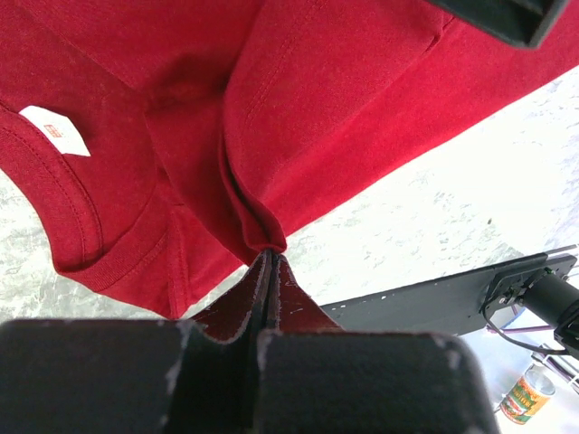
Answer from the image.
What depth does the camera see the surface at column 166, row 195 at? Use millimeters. 202mm
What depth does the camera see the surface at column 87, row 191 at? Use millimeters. 187mm
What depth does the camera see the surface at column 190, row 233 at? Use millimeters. 217mm
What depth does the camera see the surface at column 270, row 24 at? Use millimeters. 169mm
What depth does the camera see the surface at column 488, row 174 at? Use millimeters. 341mm
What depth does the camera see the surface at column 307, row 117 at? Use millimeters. 199mm
